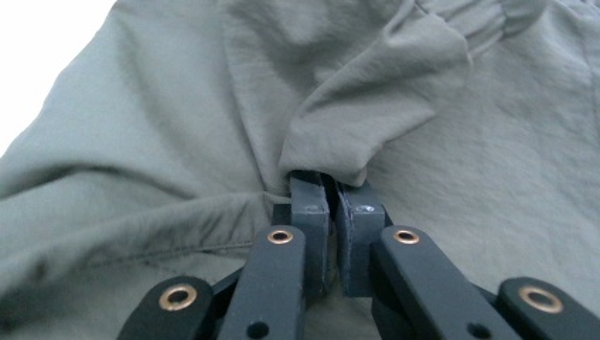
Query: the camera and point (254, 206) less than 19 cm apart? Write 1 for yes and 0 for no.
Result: 1
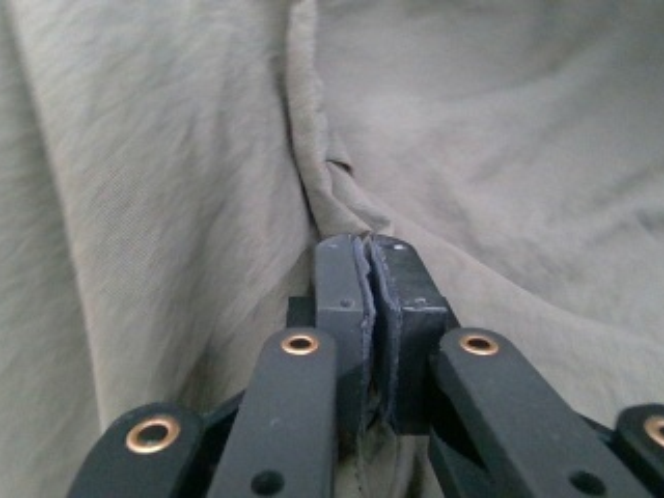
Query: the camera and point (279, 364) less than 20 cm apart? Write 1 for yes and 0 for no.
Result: 1
